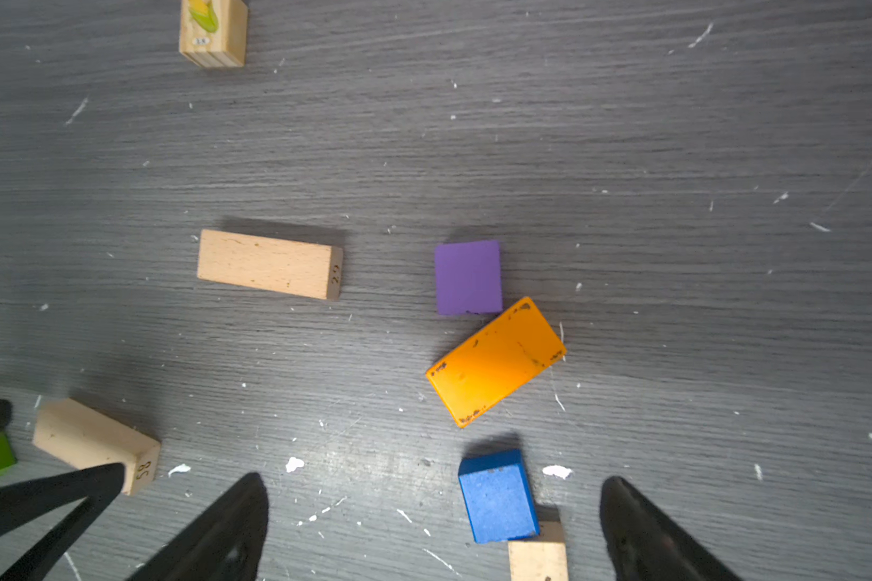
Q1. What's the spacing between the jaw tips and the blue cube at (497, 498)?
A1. 3.2 inches

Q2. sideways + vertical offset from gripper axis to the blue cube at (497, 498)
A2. right 1.2 inches; down 2.4 inches

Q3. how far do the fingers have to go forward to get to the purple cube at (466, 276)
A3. 3.3 inches

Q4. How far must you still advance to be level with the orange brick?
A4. 2.6 inches

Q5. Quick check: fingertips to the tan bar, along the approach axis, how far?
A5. 1.1 inches

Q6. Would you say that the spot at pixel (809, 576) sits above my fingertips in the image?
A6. no

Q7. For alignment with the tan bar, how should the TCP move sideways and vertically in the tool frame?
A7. right 1.9 inches; down 3.4 inches

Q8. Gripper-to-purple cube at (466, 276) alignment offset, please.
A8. right 0.6 inches; up 0.8 inches

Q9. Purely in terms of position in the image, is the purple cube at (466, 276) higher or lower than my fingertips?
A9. higher

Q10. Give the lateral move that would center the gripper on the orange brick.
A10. right 1.1 inches

